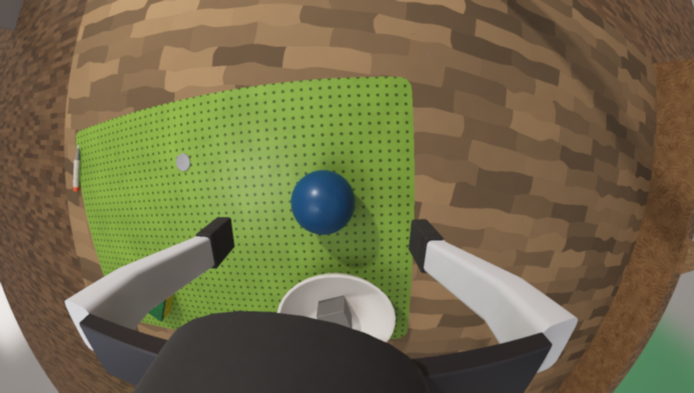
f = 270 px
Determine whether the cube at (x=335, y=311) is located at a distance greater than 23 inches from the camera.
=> No
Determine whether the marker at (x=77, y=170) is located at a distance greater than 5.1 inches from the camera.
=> Yes
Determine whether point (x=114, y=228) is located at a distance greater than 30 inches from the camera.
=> No
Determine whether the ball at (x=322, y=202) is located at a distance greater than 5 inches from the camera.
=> Yes
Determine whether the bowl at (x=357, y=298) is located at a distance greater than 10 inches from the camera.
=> Yes
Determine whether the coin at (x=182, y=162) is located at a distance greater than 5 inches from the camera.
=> Yes
